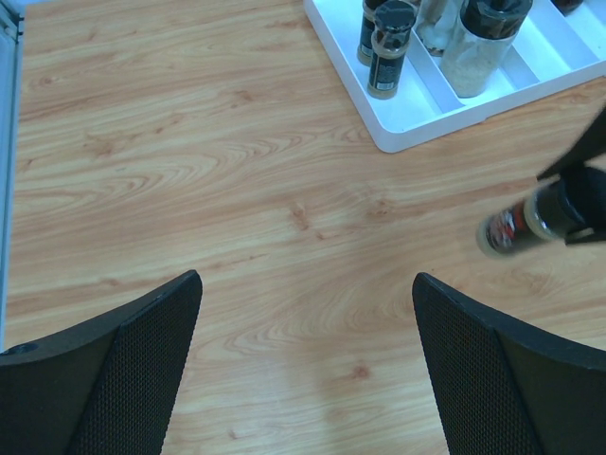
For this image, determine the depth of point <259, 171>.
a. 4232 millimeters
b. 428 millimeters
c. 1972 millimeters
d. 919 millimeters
b
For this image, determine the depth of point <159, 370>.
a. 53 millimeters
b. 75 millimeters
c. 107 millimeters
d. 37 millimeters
c
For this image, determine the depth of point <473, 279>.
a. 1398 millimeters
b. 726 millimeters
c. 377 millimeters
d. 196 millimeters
c
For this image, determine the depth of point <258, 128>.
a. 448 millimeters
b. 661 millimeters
a
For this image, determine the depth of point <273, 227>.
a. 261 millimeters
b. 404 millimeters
b
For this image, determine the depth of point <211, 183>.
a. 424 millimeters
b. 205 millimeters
a
